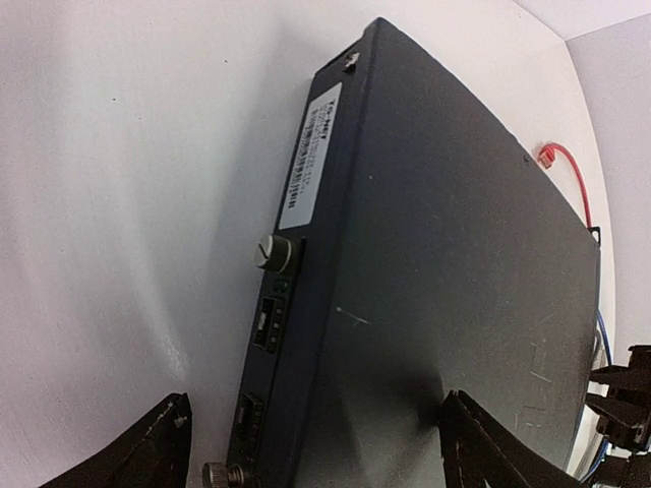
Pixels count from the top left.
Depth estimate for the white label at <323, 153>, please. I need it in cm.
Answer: around 9.8 cm
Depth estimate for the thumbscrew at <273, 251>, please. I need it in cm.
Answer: around 8.8 cm
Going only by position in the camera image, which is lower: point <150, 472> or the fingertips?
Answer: point <150, 472>
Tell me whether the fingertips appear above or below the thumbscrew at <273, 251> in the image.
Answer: below
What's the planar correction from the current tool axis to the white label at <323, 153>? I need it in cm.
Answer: 0.3 cm right, 6.8 cm up
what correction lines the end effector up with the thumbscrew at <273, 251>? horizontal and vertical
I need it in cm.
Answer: 1.1 cm left, 4.7 cm up
